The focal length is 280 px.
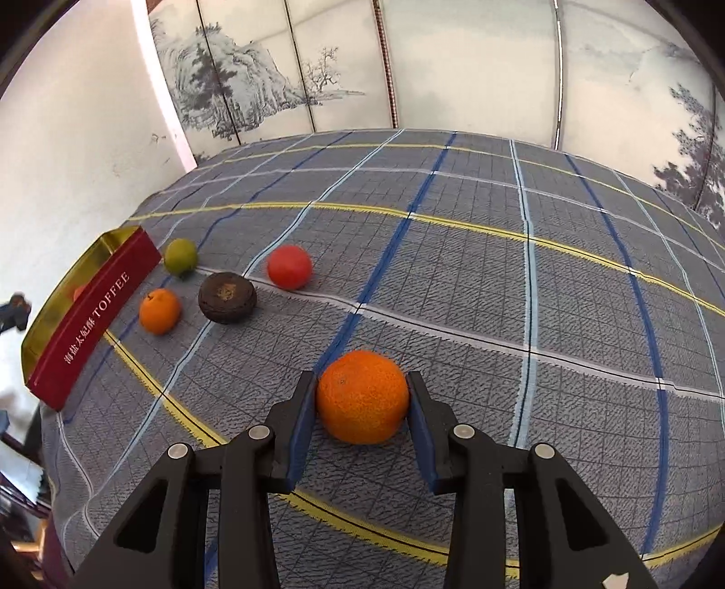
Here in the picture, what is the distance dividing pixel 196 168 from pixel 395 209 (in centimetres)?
64.4

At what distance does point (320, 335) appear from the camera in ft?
0.518

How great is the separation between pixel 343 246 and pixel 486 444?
6.90 inches

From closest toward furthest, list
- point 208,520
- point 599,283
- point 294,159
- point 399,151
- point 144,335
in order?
point 208,520, point 599,283, point 144,335, point 399,151, point 294,159

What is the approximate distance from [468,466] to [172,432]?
0.158 metres

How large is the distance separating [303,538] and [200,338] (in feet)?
0.476

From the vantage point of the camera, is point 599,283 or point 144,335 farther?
point 144,335

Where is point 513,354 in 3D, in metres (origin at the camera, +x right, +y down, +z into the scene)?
(0.080, 0.025, 0.131)

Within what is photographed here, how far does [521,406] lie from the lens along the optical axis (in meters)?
0.112

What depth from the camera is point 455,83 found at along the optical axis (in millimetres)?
546

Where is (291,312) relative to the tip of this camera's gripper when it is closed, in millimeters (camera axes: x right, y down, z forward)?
(-45, -33, 44)

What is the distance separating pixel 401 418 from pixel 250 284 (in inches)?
5.21

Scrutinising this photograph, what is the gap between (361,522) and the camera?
3.53 inches

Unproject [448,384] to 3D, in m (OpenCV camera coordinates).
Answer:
(0.043, 0.037, 0.128)

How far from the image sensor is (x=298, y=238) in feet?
0.761

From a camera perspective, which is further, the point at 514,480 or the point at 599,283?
the point at 599,283

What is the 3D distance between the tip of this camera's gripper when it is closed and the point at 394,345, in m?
0.030

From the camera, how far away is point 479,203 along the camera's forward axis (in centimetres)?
23.2

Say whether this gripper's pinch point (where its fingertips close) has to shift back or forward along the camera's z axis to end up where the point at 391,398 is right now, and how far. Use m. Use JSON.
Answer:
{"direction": "back", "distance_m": 0.030}

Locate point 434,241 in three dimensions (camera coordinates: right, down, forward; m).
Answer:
(0.055, -0.050, 0.201)

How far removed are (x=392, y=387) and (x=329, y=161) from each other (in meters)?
0.362

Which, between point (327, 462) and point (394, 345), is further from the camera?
point (394, 345)

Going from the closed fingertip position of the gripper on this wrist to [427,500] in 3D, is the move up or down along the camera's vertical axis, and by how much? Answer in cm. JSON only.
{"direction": "down", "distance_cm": 4.3}

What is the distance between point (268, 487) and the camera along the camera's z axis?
0.209ft

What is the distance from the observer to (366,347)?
0.148 metres

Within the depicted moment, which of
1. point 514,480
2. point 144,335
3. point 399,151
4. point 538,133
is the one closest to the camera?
point 514,480

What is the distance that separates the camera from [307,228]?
0.241m
